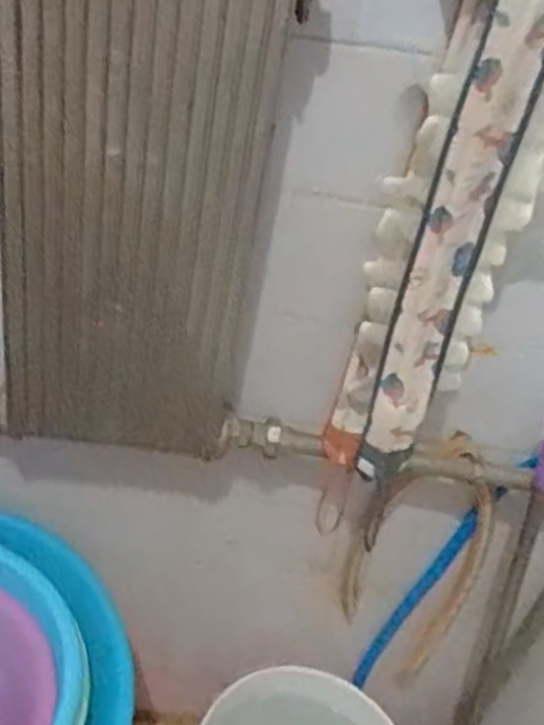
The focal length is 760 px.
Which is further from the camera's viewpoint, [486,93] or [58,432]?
[58,432]

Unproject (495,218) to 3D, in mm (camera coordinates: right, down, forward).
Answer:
(197, -129, 699)

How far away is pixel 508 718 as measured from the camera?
1.142 m

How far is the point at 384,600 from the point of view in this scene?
115.8 cm

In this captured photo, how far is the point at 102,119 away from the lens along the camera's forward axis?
0.639 metres

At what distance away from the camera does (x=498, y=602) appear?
43.37 inches

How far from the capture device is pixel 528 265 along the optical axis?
0.810 metres

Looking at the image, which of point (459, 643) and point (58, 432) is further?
point (459, 643)

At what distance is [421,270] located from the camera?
726 mm

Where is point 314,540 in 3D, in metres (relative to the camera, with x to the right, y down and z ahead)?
(0.056, 0.244, 1.066)

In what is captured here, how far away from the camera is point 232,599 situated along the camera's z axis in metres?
1.178

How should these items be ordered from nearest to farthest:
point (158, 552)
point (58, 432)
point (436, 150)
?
point (436, 150) < point (58, 432) < point (158, 552)

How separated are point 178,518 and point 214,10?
2.306ft

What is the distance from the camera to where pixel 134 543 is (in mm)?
1108

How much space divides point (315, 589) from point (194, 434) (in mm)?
410

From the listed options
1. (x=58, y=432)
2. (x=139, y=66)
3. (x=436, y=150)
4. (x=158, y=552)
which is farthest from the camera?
(x=158, y=552)

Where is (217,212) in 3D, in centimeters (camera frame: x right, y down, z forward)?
(-5.1, -13.8, 69.2)

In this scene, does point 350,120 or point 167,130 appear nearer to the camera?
point 167,130

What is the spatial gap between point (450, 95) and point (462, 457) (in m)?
0.434

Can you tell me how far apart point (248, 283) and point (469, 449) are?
1.242 feet

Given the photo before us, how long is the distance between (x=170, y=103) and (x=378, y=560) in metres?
0.732

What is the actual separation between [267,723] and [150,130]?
0.900 metres

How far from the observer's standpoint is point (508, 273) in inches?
32.13
